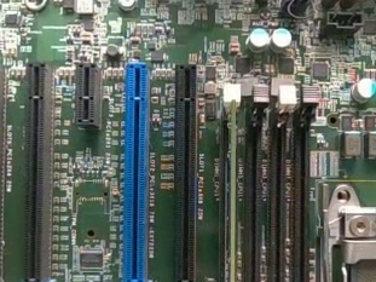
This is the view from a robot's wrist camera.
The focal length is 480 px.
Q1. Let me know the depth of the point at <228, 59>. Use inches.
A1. 8.3 inches.

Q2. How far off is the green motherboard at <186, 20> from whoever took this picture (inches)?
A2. 8.4 inches.

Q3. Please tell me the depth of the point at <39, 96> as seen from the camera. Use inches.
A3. 7.9 inches.

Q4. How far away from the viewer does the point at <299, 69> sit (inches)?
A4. 8.2 inches.

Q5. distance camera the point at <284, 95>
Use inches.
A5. 7.4 inches.

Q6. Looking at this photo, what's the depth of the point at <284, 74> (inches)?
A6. 8.3 inches.

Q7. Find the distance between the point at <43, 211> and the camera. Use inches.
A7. 7.7 inches.

